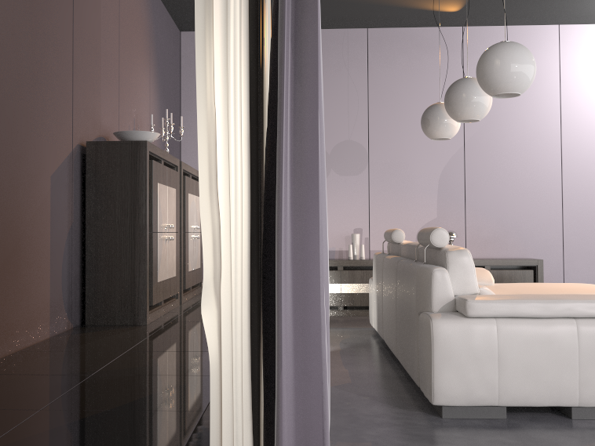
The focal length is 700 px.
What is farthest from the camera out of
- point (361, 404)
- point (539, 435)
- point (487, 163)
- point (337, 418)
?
point (487, 163)

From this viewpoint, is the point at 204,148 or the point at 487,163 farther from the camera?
the point at 487,163

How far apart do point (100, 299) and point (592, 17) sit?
18.9ft

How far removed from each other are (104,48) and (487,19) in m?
4.24

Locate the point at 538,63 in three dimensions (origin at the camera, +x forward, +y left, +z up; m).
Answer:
(7.36, -2.52, 1.67)

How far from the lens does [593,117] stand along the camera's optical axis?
24.1ft

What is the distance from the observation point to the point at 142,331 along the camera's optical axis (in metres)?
3.77

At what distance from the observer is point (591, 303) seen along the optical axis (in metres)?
3.12

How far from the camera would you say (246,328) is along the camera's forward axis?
1.58 metres

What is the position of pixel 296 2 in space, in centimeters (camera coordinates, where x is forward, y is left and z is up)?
(162, 0, 52)

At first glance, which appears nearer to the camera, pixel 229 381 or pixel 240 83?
pixel 229 381

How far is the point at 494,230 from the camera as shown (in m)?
7.34

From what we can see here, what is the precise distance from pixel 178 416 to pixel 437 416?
155 cm

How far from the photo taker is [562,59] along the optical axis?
7.36m

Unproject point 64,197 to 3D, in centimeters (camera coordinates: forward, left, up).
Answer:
(376, 128, 14)

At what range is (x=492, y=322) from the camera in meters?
3.13

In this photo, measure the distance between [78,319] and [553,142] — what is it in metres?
5.36

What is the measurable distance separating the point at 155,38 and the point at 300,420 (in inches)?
203

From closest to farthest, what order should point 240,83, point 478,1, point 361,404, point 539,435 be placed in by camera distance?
point 240,83
point 539,435
point 361,404
point 478,1

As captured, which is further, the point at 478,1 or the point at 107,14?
the point at 478,1

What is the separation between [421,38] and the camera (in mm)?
7374

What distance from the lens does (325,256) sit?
5.87ft

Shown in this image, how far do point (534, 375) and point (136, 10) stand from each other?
4024 millimetres
